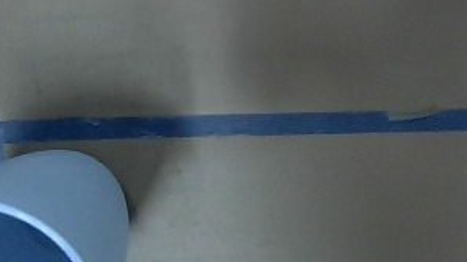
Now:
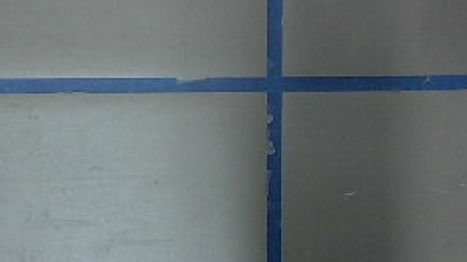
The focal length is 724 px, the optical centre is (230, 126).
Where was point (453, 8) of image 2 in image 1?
out of view
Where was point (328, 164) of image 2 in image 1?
out of view
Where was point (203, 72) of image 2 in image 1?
[428, 102]
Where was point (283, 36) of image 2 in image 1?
out of view
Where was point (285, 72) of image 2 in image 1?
out of view
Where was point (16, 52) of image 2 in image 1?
[147, 78]
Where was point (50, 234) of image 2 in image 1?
out of view
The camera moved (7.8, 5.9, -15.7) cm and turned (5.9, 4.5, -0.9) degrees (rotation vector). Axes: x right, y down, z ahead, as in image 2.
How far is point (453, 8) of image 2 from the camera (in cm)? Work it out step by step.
Same point in image 1: out of view, so can't triangulate
Depth by eye ≈ 47.4 cm
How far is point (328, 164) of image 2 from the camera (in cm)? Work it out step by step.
Same point in image 1: out of view, so can't triangulate
Depth by eye ≈ 48.4 cm
